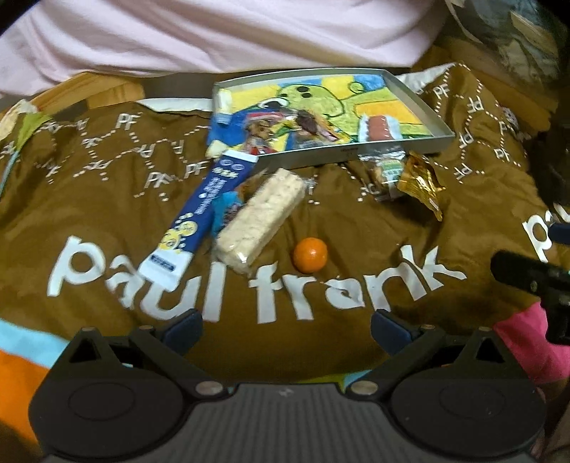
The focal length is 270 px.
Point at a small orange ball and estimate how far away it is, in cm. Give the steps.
Position in the image: (310, 254)
Endpoints: (309, 237), (309, 274)
Size in pixels = 274 - 237 = 37 px
True size: about 3.4 cm
Depth = focal length * true size / size in pixels = 270 * 3.4 / 37 = 24.8 cm
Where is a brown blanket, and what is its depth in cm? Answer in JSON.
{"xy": [107, 199], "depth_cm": 25.4}
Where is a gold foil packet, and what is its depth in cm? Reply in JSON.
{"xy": [421, 187], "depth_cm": 26.4}
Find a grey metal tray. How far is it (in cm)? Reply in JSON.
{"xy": [356, 151], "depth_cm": 32.1}
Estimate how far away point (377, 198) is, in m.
0.30
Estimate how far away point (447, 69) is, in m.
0.35
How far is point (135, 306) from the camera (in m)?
0.18
